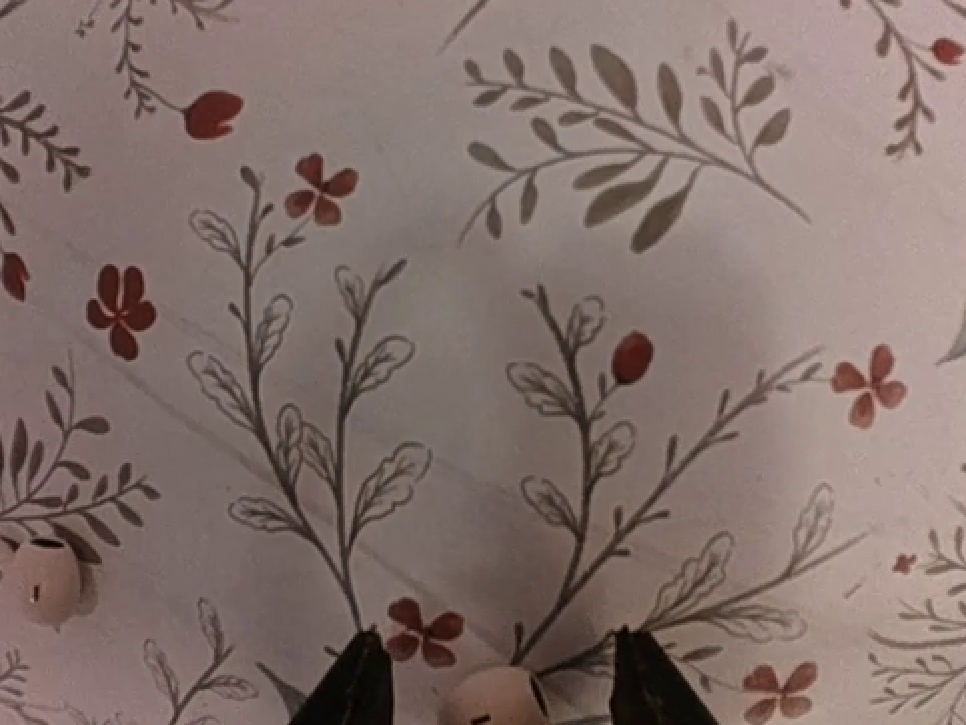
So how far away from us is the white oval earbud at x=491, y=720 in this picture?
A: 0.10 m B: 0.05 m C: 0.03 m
A

